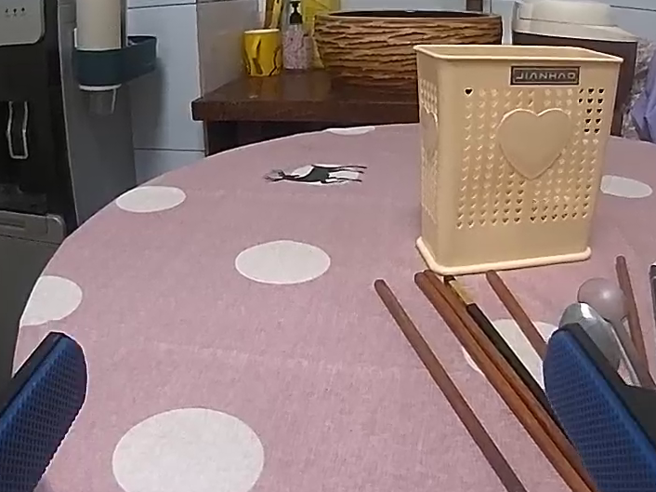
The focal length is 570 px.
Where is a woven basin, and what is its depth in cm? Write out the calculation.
Pixel: (361, 47)
Edges: (408, 11), (408, 87)
Size in the image = 87 − 11 = 76 px
Real size ≈ 13.9 cm
Distance from the camera = focal length × real size / size in the image = 570 × 13.9 / 76 = 104.2 cm
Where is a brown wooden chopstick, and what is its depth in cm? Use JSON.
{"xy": [506, 475], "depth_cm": 21.5}
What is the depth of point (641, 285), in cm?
35.8
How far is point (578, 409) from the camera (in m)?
0.089
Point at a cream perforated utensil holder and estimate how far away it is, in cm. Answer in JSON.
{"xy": [517, 123], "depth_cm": 36.1}
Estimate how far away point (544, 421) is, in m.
0.241
